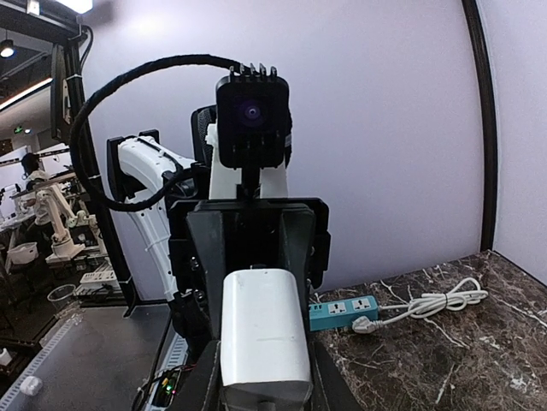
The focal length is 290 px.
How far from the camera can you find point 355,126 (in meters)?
0.615

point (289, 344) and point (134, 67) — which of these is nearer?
point (289, 344)

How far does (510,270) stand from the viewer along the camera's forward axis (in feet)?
1.724

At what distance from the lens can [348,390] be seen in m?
0.063

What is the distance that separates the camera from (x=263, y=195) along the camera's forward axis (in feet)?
0.607

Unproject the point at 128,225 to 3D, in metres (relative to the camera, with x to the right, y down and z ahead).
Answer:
(-0.343, 0.048, 0.681)

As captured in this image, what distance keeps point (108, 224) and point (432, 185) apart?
32.21 inches

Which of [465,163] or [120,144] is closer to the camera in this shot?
[120,144]

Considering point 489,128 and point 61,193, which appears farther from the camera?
point 61,193

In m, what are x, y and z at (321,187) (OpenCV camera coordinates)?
(0.127, -0.043, 0.648)

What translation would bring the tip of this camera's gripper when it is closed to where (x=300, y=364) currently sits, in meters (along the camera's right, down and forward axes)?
(0.010, -0.007, -0.018)

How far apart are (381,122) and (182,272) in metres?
0.585

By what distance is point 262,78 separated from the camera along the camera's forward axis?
0.135 metres

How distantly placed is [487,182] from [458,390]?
571 millimetres

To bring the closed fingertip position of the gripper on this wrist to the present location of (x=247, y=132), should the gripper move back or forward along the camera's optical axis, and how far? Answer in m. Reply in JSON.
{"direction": "forward", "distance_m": 0.056}

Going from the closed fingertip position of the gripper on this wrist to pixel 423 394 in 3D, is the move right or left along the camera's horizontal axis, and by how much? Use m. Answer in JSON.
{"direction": "right", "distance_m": 0.233}

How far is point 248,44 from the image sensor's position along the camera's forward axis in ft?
1.856

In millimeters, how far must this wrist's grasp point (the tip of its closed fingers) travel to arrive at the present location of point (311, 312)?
490

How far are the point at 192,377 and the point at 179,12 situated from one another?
692mm

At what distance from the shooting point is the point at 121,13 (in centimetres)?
53.0

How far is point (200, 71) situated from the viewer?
57.6cm

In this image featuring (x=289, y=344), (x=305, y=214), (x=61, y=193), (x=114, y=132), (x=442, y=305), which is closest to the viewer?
(x=289, y=344)

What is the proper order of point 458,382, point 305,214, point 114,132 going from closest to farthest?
point 305,214, point 458,382, point 114,132

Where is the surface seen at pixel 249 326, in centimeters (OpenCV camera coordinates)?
(-0.5, 3.6, 8.4)

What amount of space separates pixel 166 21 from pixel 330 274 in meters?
0.715

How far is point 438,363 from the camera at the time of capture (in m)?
0.372

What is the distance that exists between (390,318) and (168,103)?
25.43 inches
